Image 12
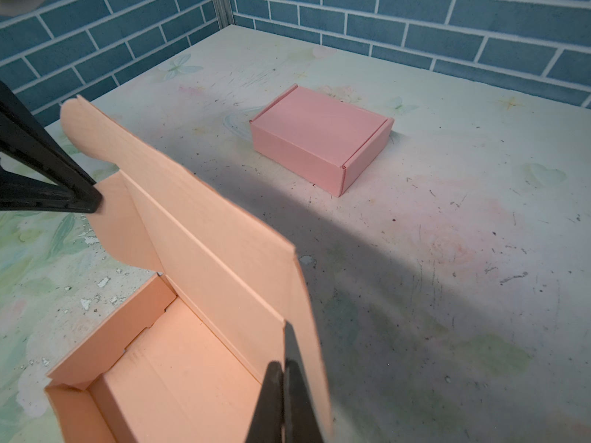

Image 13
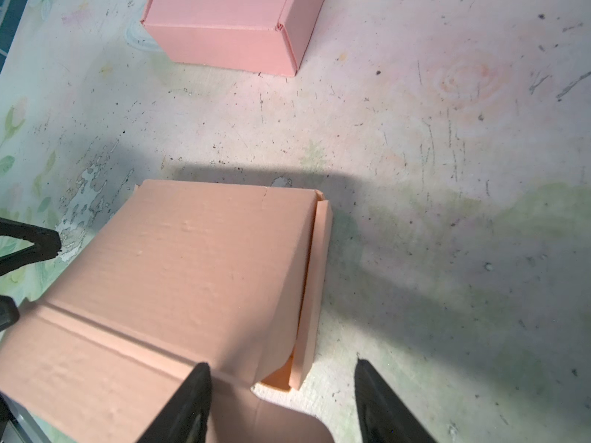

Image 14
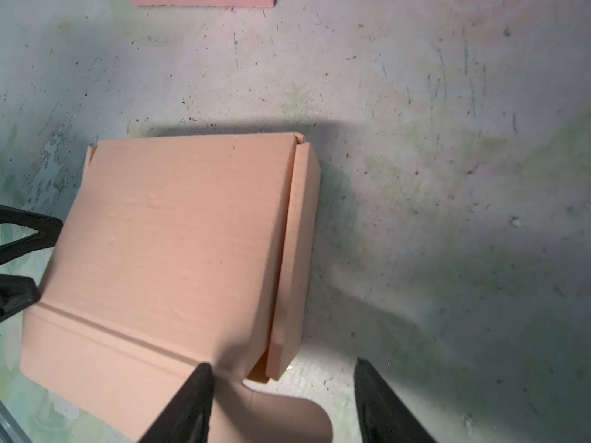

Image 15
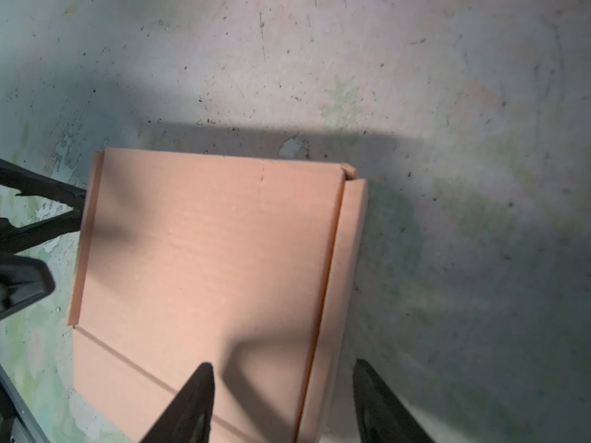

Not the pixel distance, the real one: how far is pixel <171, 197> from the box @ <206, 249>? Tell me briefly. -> Best guess: 3.2 cm.
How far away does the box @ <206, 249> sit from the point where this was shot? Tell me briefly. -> Approximately 10.6 cm.
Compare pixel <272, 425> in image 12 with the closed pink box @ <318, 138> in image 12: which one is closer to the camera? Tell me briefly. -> Pixel <272, 425> in image 12, I think.
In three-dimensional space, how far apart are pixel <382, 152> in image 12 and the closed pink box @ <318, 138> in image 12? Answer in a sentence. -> My estimate is 9.8 cm.
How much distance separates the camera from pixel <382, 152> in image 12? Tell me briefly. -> 35.0 cm, roughly.
